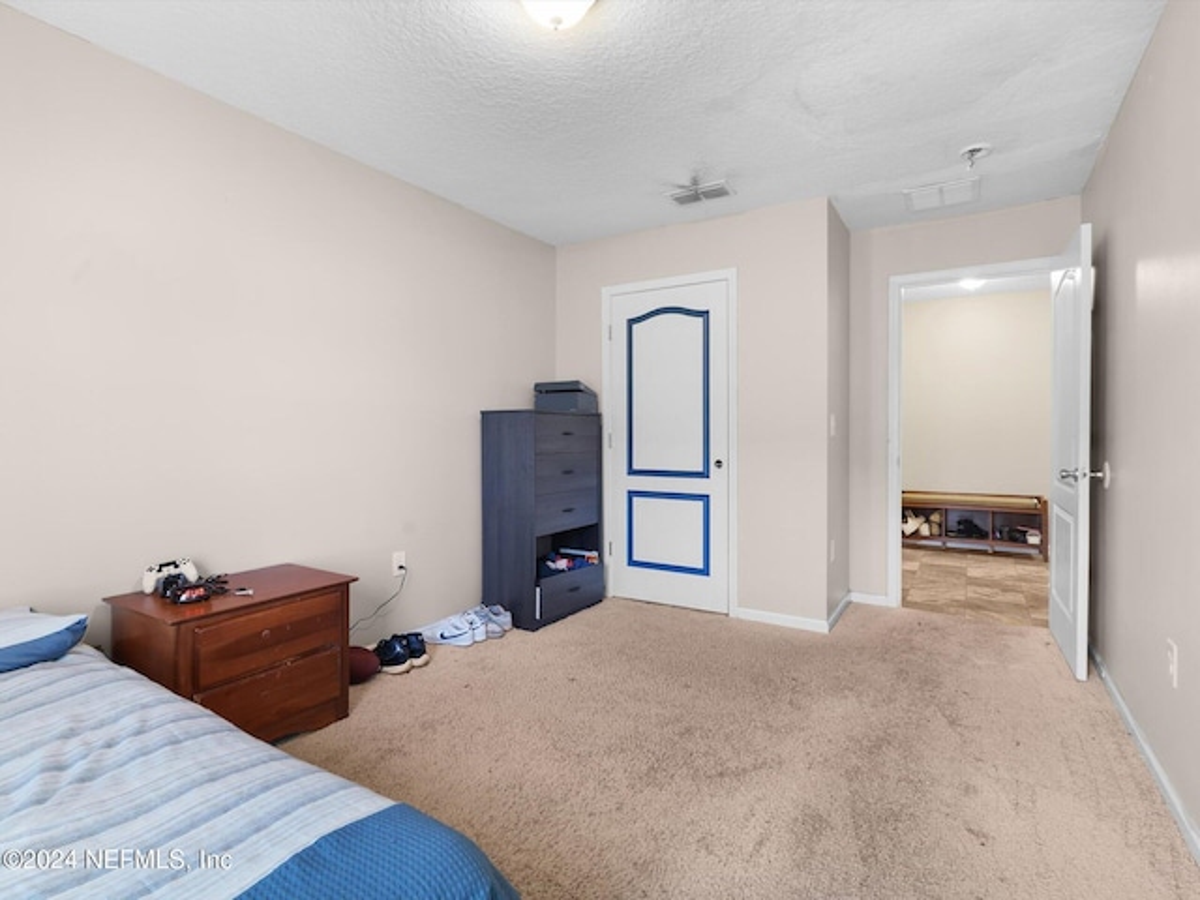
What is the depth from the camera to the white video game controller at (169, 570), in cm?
227.3
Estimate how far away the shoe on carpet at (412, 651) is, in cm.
308.2
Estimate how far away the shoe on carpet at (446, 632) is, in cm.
338.0
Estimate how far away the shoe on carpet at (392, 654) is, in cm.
295.7
